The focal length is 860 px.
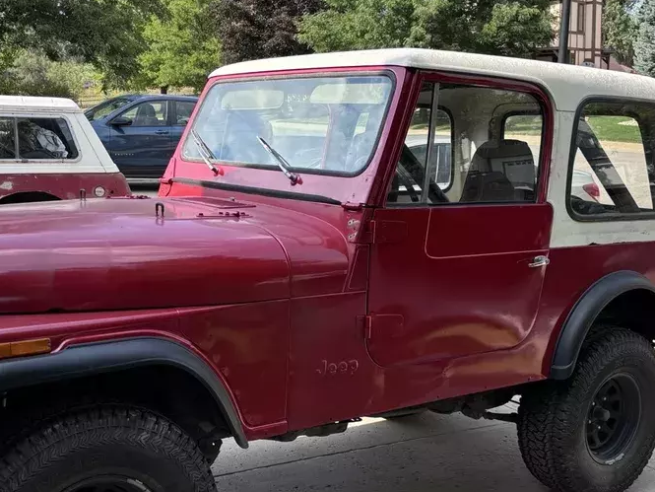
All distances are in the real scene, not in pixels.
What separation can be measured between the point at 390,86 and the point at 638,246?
161 centimetres

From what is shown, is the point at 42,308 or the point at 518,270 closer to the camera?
the point at 42,308

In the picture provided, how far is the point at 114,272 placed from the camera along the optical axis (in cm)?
260

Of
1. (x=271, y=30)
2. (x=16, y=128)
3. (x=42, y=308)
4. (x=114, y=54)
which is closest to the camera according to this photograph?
(x=42, y=308)

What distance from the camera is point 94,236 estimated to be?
107 inches

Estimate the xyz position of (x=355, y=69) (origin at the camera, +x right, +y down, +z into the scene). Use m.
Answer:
(0.11, -0.69, 3.37)

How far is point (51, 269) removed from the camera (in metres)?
2.52

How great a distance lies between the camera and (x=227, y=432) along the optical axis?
296cm

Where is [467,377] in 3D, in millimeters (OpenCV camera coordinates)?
(564, 528, 3441)

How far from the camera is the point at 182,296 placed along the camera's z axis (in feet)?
8.84

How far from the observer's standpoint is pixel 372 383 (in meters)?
3.15

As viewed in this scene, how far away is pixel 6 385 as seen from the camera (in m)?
2.33

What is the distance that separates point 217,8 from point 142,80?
7399 mm

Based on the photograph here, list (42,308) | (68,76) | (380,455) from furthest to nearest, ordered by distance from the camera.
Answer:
(68,76), (380,455), (42,308)

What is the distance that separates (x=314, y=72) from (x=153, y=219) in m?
0.97

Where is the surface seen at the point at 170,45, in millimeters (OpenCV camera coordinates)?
(-7195, -9197, 39716)

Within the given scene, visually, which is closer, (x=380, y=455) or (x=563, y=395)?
(x=563, y=395)

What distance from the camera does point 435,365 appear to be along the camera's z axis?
333 centimetres

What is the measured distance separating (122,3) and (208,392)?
888 inches

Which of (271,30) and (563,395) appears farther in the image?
(271,30)

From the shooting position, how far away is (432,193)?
3.35 m

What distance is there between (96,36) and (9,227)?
800 inches

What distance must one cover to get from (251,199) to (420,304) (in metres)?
0.84
